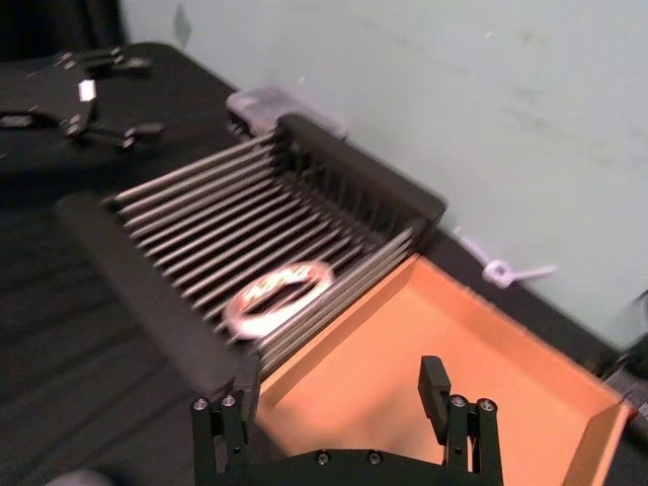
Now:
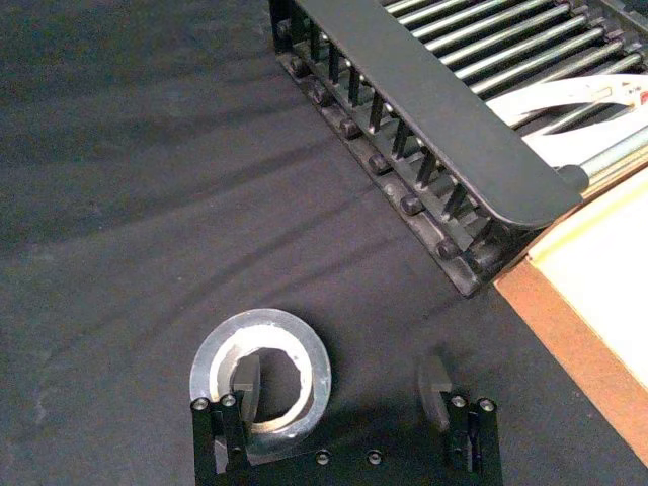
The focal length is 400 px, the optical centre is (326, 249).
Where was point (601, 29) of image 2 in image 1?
[328, 221]
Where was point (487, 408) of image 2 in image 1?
on the gripper
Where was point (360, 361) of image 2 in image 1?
out of view
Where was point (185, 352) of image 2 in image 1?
out of view
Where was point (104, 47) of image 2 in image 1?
out of view
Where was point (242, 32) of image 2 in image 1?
[72, 249]
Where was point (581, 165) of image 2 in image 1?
[261, 342]
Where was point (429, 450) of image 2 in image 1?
out of view
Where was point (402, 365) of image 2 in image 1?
out of view
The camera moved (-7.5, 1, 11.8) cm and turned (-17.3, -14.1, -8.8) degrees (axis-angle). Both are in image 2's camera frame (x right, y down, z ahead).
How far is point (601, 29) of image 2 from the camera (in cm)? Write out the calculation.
In image 1: (328, 221)
Lens distortion: small
With the camera's turn undone = (328, 221) rotated by (17.3, 14.1, 8.8) degrees = (448, 98)
Parallax in x = 448 - 601 = -153 px
Pixels from centre = 448 - 326 = 122 px
Depth = (focal length · move right - pixels from centre · move ahead) / parallax = (400 · (-7.5) - 122 · 11.8) / (-153) = (-3000 - 1439.6) / (-153) = -4439.6 / (-153) = 29.0 cm
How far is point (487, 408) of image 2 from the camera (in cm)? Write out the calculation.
In image 1: it moves with the camera, so can't triangulate
Depth ≈ 15.1 cm
